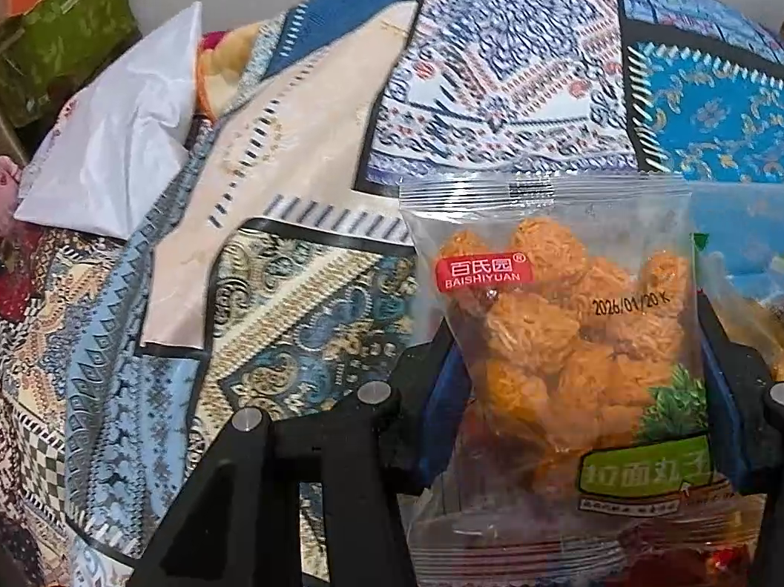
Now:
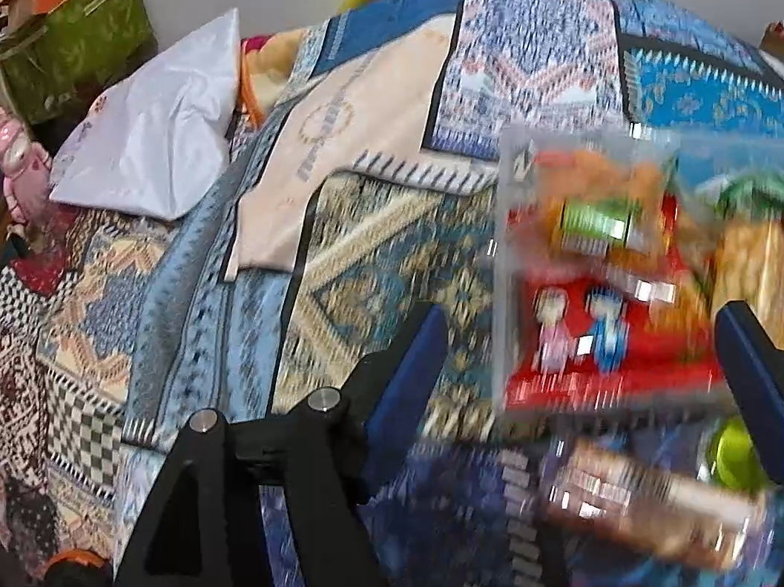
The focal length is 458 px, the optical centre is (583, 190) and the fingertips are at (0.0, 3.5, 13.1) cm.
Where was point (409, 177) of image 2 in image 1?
[336, 226]
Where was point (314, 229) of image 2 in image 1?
[219, 300]
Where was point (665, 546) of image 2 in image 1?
out of view
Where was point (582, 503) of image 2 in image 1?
out of view
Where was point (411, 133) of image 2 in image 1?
[339, 166]
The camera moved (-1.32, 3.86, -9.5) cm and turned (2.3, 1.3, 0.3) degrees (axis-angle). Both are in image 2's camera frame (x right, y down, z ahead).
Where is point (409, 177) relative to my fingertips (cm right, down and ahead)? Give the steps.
In image 1: (336, 226)
Lens distortion: too large to triangulate
Depth: about 31.4 cm
Right of the camera: about -12.6 cm
Down from the camera: about -0.9 cm
Offset = (right, down, depth) - fingertips = (-12.6, -0.9, 31.4) - (0.0, 3.5, 13.1) = (-12.6, -4.4, 18.3) cm
Would closing now pinch that exact spot? no
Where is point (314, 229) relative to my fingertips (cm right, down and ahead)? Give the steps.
In image 1: (219, 300)
Lens distortion: too large to triangulate
Depth: about 26.4 cm
Right of the camera: about -17.8 cm
Down from the camera: about 2.6 cm
Offset = (right, down, depth) - fingertips = (-17.8, 2.6, 26.4) - (0.0, 3.5, 13.1) = (-17.8, -0.9, 13.3) cm
Would closing now pinch that exact spot? no
